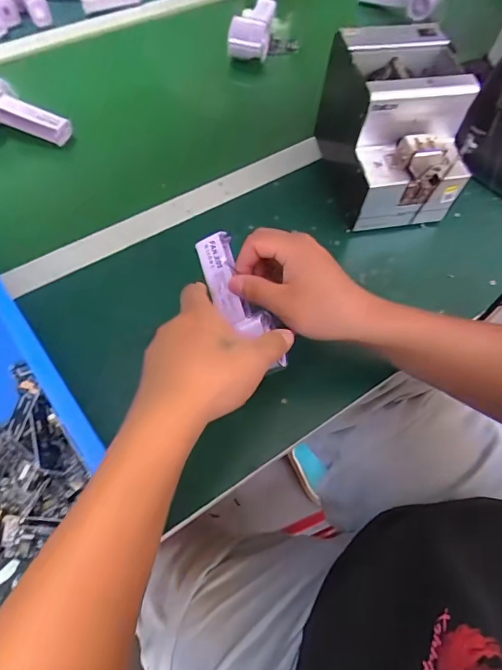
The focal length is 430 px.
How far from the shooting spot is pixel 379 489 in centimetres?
50.9

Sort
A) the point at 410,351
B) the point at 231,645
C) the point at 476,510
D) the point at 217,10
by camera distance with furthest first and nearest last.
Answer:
1. the point at 217,10
2. the point at 231,645
3. the point at 476,510
4. the point at 410,351

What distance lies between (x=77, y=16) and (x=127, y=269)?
569 mm

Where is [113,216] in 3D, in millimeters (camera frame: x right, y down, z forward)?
(-413, -358, 1299)

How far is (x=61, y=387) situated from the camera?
0.35m

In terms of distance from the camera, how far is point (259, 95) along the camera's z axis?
1024 mm

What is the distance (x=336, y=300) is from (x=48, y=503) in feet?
0.94

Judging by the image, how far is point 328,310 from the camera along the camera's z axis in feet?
1.21

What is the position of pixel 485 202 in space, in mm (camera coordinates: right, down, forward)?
(312, -177, 575)

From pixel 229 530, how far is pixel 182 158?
98.4 centimetres

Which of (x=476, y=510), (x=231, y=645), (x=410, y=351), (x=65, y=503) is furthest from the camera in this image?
(x=231, y=645)

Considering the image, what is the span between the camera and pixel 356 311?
37.2 cm

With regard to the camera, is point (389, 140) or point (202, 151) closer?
point (389, 140)

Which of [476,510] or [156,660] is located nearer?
[476,510]

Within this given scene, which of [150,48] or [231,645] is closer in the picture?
[231,645]

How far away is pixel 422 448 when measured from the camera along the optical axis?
504 millimetres

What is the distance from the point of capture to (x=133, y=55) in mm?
856

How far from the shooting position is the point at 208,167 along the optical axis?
49.06 inches

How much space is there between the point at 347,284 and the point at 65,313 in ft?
1.05

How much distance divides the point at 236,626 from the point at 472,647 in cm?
34.7

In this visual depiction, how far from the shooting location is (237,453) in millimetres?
460

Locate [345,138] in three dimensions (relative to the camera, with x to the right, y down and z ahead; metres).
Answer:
(0.135, -0.280, 0.614)

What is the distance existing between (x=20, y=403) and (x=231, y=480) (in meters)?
0.22
